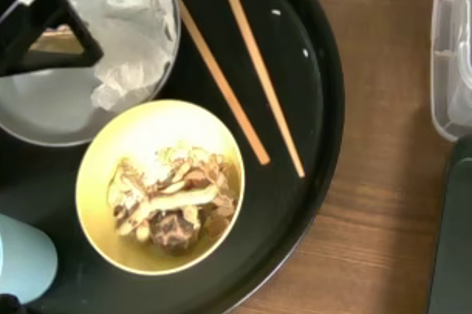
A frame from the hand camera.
Looking at the gripper camera image, is the bowl seen at (161,124) wider than 56 mm? Answer yes or no.
yes
right or left: to end up in the horizontal centre of the frame, which way does the bowl seen at (161,124) move?
right
